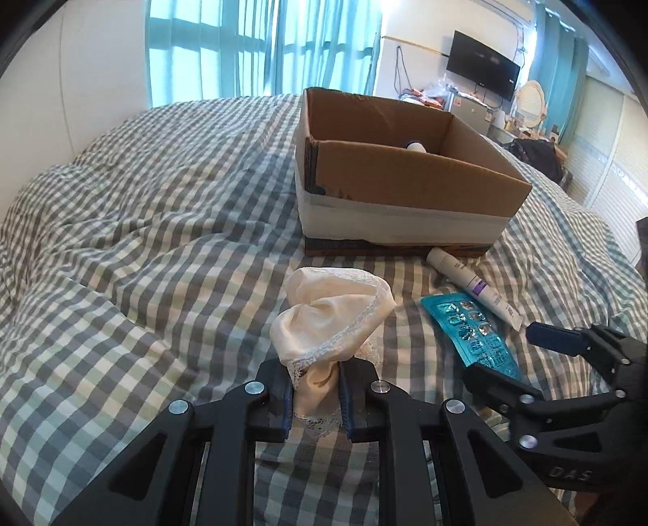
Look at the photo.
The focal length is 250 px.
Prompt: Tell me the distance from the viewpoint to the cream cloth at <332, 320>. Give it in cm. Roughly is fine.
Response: 9 cm.

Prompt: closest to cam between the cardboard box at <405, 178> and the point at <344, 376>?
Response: The point at <344, 376>.

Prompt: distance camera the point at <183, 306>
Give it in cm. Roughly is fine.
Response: 16 cm.

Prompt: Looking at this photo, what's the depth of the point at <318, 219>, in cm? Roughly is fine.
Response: 19 cm.

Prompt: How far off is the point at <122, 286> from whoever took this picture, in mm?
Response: 159 mm.

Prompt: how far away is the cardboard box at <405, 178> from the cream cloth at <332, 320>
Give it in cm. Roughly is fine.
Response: 12 cm.

